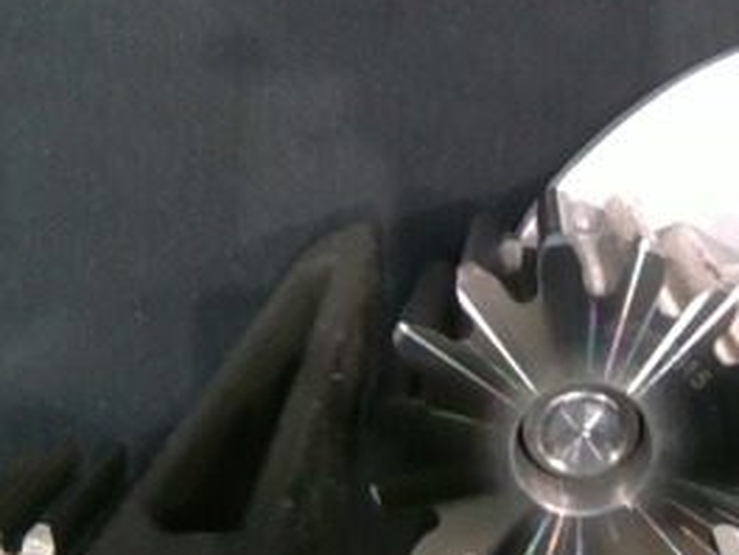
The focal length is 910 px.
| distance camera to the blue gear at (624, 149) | no blue gear in view |
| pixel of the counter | (40, 68) |
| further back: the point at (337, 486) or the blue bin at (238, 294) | not in frame |
